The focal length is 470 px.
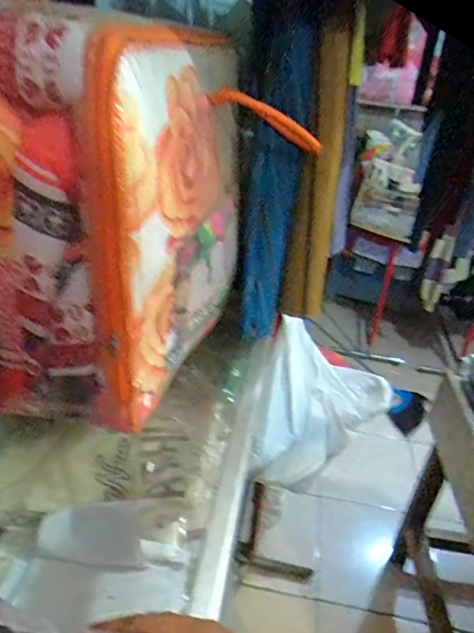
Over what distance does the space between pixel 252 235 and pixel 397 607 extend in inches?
54.47

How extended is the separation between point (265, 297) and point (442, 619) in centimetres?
132.0

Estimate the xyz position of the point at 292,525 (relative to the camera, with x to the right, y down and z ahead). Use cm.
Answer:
(21.4, 80.5, 181.9)

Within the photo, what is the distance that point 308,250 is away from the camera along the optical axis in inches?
29.43

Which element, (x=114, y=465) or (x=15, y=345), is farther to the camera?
(x=114, y=465)

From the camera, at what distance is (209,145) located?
0.591 metres

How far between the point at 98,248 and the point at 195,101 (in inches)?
8.31

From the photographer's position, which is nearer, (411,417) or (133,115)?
(133,115)

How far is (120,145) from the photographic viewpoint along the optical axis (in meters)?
0.410

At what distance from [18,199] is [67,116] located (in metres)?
0.094

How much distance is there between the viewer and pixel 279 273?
78.0 centimetres

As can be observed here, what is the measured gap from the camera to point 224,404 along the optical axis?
0.868m

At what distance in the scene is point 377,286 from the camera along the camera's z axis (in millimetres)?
2764

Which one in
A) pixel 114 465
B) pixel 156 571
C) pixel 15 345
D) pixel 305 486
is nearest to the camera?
pixel 15 345

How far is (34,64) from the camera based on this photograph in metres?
0.393

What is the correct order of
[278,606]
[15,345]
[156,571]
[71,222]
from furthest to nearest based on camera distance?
[278,606], [156,571], [15,345], [71,222]

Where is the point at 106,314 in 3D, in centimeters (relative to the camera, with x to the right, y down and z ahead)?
(-13.8, -0.2, 49.5)

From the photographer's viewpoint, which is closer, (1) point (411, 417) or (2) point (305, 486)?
(2) point (305, 486)

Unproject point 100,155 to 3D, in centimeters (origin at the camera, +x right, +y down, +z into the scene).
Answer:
(-12.1, -14.3, 41.9)

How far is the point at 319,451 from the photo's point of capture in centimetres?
114.5

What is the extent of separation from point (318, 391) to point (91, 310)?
758 mm

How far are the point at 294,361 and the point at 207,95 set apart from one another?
0.627 metres

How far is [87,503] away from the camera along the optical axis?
0.679 meters
